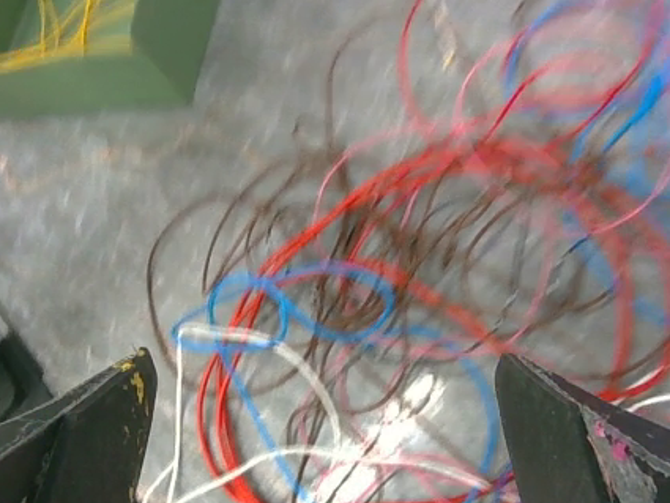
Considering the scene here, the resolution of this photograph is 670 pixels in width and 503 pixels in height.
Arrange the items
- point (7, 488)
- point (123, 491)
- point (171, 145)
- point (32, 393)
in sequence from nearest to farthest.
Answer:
1. point (7, 488)
2. point (123, 491)
3. point (32, 393)
4. point (171, 145)

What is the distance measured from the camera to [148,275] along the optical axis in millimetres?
371

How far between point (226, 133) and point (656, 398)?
11.15 inches

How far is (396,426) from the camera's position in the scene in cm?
28.4

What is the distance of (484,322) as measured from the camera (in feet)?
0.95

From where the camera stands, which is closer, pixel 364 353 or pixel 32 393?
pixel 364 353

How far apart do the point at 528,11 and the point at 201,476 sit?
0.31 meters

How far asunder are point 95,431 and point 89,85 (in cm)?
35.3

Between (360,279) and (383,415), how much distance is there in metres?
0.07

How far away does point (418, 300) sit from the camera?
303mm

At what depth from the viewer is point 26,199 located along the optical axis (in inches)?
17.19

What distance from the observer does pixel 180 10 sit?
0.40 metres

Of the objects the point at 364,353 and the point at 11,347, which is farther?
the point at 11,347

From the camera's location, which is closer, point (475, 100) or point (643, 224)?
point (643, 224)

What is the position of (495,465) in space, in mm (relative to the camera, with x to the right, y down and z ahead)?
(70, 93, 262)

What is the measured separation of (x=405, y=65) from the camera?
368mm

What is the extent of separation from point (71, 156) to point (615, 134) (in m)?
0.35

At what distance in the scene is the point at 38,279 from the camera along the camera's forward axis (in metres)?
0.40

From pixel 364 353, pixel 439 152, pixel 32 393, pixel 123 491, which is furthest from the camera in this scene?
pixel 32 393

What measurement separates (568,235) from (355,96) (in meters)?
0.15

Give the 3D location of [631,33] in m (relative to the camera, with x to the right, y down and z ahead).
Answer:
(0.155, -0.113, 0.326)

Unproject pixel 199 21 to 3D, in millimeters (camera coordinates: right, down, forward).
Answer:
(-91, -155, 423)

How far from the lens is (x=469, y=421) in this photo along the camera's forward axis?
274mm
